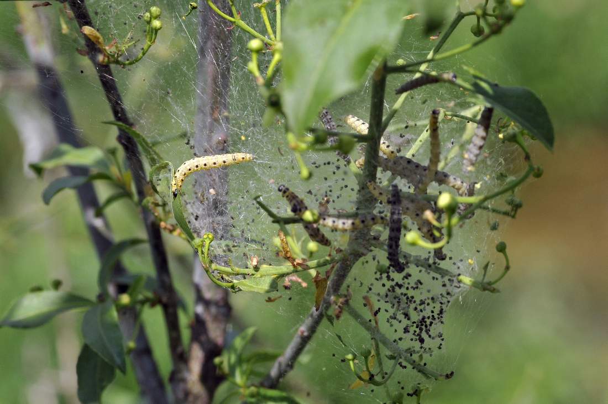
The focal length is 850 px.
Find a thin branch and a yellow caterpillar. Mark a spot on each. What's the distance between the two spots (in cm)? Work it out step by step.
Thin branch: at (87, 195), depth: about 27.2 cm
Yellow caterpillar: at (205, 166), depth: about 20.1 cm
Offset in the image plane: about 4.6 cm
Depth offset = 27.2 - 20.1 = 7.1 cm
Total distance = sqrt(offset in the image plane^2 + depth offset^2) = sqrt(4.6^2 + 7.1^2) = 8.5 cm
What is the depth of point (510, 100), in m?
0.16
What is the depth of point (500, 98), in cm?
16.3
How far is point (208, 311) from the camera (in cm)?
25.5
